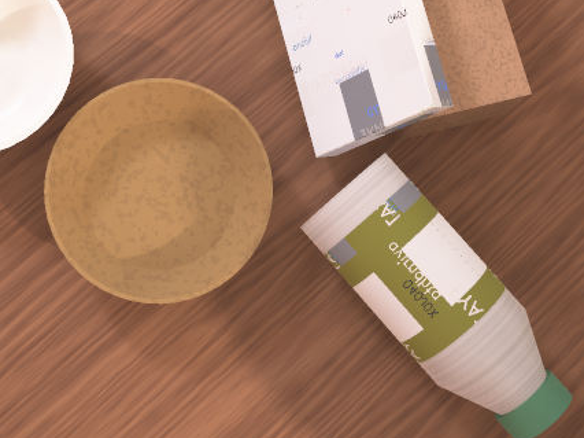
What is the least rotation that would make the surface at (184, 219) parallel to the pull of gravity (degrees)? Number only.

90

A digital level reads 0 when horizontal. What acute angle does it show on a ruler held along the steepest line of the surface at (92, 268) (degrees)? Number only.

51

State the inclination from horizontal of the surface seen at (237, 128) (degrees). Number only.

52

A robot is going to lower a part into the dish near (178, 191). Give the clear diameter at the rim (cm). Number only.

9.4

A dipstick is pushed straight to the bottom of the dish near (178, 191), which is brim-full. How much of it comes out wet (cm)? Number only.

1.7

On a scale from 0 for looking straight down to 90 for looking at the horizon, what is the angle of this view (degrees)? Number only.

10

